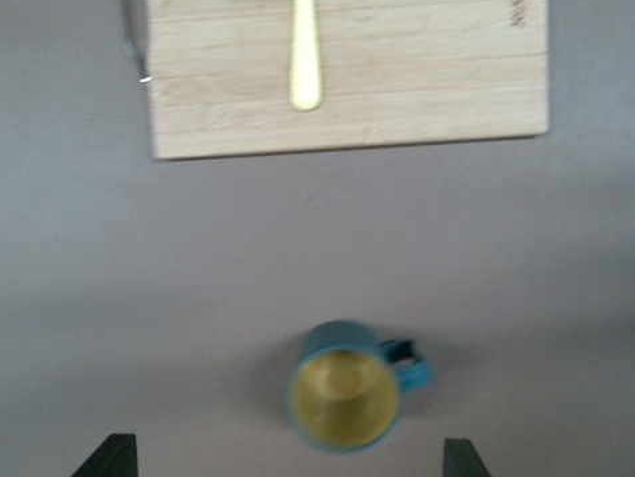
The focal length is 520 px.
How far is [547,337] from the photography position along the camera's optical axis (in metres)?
0.459

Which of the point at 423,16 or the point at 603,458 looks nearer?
the point at 423,16

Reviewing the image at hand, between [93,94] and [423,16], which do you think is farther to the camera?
[93,94]

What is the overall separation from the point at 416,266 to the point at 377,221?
53 millimetres

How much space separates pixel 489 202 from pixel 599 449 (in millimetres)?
251

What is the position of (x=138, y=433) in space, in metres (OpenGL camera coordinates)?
(-0.167, -0.182, -0.477)

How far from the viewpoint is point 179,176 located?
46.3 cm

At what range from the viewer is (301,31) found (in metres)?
0.429

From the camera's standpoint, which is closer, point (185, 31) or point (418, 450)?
point (185, 31)

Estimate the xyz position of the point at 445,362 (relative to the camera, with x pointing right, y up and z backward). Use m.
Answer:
(0.116, -0.112, -0.464)

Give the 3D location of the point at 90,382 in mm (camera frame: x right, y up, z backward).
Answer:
(-211, -134, -476)

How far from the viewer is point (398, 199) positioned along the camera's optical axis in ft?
1.500

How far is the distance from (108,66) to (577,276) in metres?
0.451

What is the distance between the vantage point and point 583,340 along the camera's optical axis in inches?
18.02

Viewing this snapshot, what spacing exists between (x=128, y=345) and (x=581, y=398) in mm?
417

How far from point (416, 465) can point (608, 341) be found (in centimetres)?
20.7

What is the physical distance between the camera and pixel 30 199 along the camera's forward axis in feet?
1.540

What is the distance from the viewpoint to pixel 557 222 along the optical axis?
17.86 inches

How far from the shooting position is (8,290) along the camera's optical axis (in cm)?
47.5

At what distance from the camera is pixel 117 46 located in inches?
18.06

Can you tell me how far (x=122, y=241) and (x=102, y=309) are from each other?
0.217 ft
